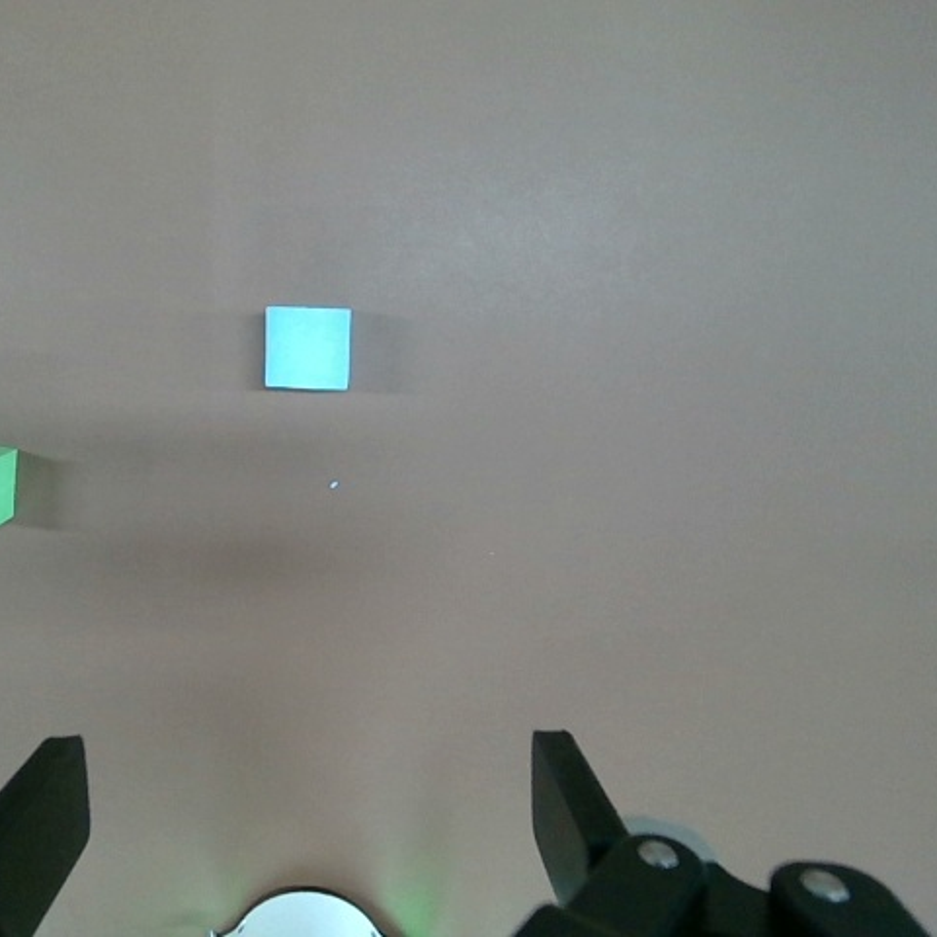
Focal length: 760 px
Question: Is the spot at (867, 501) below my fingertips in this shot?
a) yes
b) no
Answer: b) no

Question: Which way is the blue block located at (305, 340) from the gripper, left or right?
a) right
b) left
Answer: b) left

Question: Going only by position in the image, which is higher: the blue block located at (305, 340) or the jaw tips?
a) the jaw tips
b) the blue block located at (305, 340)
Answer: b) the blue block located at (305, 340)

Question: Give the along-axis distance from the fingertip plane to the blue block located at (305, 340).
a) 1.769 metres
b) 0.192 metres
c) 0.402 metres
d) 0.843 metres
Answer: c) 0.402 metres

